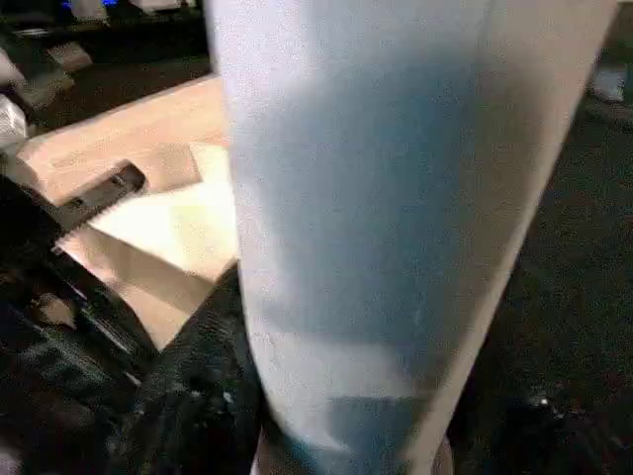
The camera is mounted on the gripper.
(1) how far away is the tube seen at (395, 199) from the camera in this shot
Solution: 4.4 cm
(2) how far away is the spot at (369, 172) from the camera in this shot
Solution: 4.3 cm
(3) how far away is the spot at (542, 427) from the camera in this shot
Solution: 6.0 cm
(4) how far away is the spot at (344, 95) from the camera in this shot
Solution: 3.9 cm
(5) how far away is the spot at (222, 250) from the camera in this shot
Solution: 19.0 cm
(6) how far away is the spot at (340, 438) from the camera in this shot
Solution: 7.0 cm
